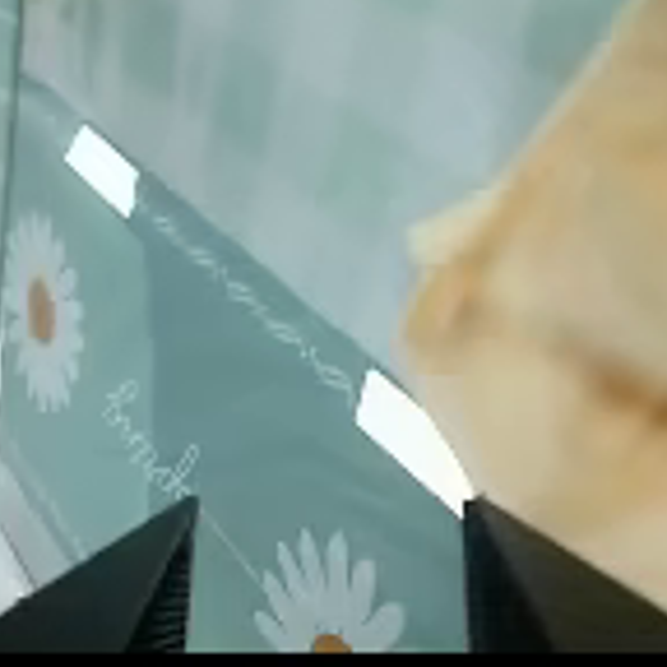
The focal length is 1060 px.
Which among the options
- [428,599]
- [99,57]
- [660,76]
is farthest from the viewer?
[99,57]

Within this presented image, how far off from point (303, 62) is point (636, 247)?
16.8 centimetres

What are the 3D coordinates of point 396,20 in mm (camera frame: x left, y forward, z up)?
(-21, 353, 104)

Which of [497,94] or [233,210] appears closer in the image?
[497,94]

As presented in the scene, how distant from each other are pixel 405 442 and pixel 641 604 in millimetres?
228

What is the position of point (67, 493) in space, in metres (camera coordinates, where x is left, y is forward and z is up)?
(0.163, 0.649, -0.098)

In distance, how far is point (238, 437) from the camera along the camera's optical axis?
1.549 feet

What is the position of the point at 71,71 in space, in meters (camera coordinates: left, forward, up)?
(0.142, 0.573, 0.142)

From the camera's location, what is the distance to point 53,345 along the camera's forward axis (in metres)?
0.643

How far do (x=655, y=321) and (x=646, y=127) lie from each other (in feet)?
0.168

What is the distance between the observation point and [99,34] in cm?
54.0

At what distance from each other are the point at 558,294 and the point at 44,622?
0.678ft

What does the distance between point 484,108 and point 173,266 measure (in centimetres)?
22.0

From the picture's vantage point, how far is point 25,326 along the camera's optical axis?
2.235 ft

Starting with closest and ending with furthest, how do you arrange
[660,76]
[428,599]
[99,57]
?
[660,76]
[428,599]
[99,57]

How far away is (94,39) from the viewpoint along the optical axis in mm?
545

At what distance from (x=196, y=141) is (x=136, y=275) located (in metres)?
0.095

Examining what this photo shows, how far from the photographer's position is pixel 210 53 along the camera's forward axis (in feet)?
1.484

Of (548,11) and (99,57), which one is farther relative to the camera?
(99,57)

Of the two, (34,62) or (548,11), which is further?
(34,62)

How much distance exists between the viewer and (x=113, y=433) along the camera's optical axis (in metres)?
0.583

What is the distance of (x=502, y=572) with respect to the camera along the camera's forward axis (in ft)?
0.553

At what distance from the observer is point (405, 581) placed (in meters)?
0.385
